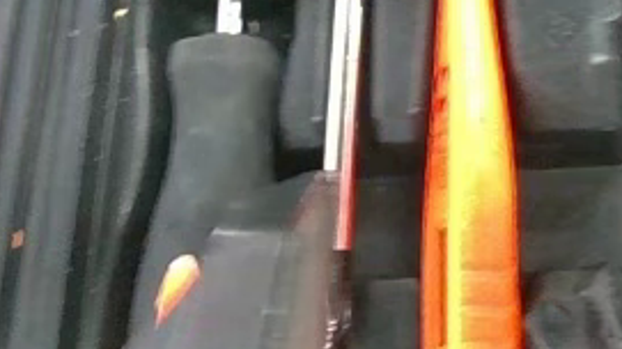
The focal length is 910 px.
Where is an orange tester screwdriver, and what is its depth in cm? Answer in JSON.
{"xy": [467, 251], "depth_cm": 12.6}
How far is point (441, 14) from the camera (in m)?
0.144
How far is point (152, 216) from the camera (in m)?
0.149
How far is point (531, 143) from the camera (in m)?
0.138
